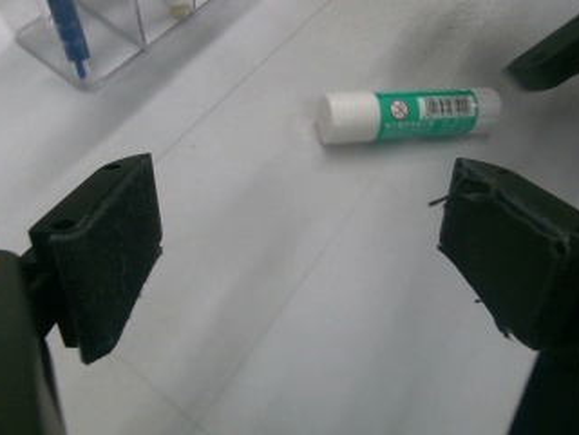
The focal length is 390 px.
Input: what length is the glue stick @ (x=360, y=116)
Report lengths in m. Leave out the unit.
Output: 0.101
